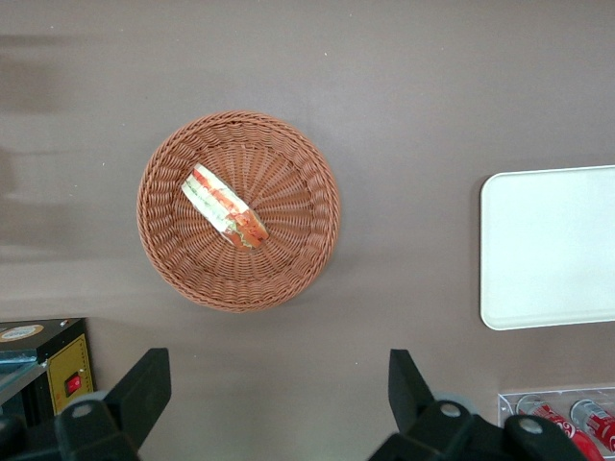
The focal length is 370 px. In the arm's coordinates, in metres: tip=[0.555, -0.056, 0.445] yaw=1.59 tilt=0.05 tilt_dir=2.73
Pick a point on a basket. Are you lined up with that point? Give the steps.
Basket: at (270, 163)
Spot straight below the gripper: (295, 236)
Error right in the picture ≈ -0.037 m
Error up in the picture ≈ 0.113 m
Picture right, in the arm's axes = (cos(yaw), sin(yaw)) = (cos(1.59), sin(1.59)) = (-0.019, 1.000)
Picture up, in the arm's axes = (-sin(yaw), cos(yaw)) = (-1.000, -0.019)
Move = error right · picture right + error up · picture up = -0.037 · (-0.019, 1.000) + 0.113 · (-1.000, -0.019) = (-0.112, -0.039) m
Target = tip + move = (0.555, -0.056) + (-0.112, -0.039) = (0.443, -0.095) m
Length of the move = √((-0.112)² + (-0.039)²) = 0.119 m
Lined up (within 0.02 m)? 0.119 ≥ 0.02, so no
